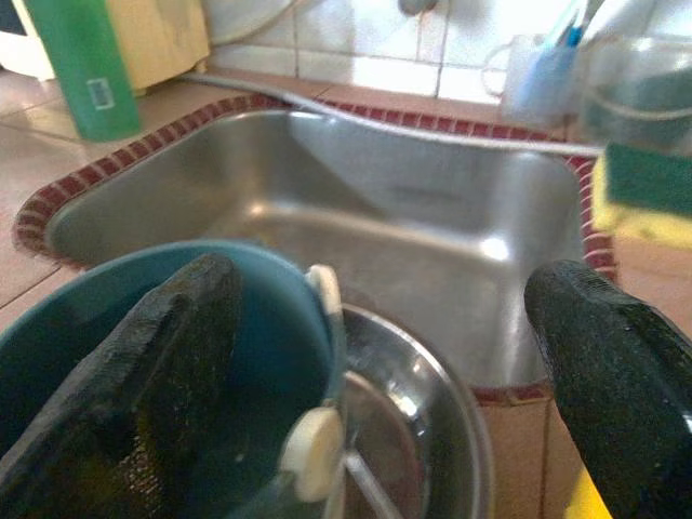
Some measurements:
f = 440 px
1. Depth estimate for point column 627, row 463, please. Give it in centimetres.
6.6cm.
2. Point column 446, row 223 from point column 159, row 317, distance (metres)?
0.482m.
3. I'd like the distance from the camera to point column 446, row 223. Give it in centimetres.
52.4cm.
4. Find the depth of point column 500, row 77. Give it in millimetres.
488mm.
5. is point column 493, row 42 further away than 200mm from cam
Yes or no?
Yes.
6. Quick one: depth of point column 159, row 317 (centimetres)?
6.8cm.
